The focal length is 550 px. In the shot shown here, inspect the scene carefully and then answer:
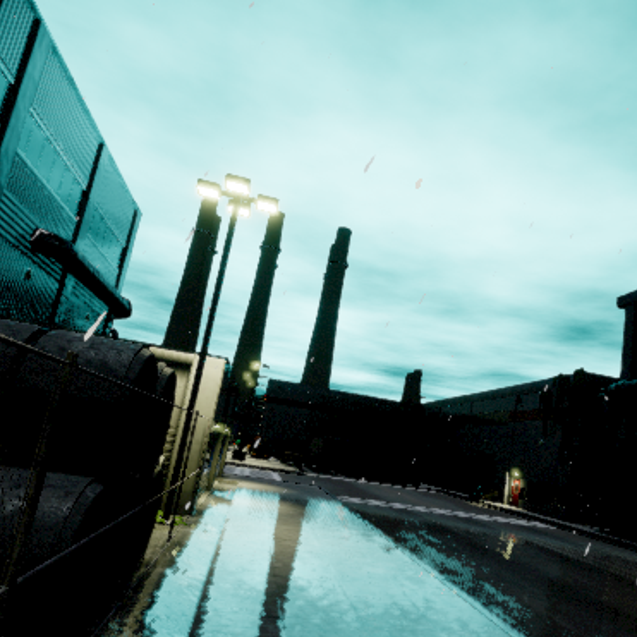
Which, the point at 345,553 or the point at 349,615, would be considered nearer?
the point at 349,615

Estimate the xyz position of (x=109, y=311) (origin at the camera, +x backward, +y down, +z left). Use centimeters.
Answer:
(-3452, -23, 1186)

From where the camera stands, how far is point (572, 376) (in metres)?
39.5

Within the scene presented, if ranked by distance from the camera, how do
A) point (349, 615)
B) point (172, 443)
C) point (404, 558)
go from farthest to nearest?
point (172, 443), point (404, 558), point (349, 615)

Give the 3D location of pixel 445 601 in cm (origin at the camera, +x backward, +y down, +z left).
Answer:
(-1015, 555, -250)

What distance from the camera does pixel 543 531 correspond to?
2958 cm

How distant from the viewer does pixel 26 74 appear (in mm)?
20140

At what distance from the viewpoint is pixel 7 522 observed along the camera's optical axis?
5.93 meters

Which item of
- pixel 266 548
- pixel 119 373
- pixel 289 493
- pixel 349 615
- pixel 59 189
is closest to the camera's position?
pixel 119 373

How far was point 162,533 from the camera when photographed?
47.3ft

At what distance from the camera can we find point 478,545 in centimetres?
2046

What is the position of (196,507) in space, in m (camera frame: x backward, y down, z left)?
(-19.48, 6.59, 4.04)

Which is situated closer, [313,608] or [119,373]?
[119,373]

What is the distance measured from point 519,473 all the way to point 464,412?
16.2m

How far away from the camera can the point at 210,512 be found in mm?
19414

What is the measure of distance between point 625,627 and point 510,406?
40.1 m

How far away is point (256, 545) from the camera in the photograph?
13.6m

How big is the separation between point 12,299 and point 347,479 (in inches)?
1552

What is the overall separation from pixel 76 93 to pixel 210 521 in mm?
17893

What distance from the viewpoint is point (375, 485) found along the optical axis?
5291 centimetres

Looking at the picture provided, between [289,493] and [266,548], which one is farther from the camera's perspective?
[289,493]

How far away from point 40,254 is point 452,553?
19.7 metres

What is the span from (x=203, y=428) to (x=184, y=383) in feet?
5.25
